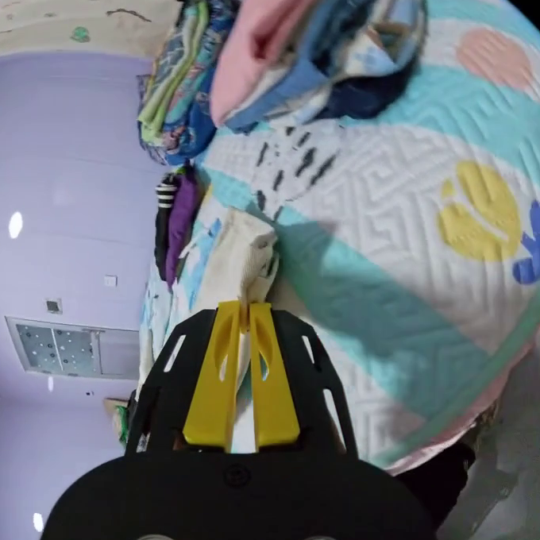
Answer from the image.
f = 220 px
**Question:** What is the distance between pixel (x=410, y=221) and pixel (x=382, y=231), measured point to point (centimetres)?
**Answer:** 2.0 centimetres

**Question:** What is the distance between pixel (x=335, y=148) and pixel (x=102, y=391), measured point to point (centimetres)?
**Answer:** 329.8 centimetres

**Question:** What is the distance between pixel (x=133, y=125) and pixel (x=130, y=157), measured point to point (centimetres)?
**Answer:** 22.8 centimetres

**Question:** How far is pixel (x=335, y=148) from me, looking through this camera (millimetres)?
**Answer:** 191 millimetres

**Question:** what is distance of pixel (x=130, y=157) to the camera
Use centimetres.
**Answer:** 124.2 centimetres

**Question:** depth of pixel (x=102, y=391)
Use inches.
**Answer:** 80.8 inches

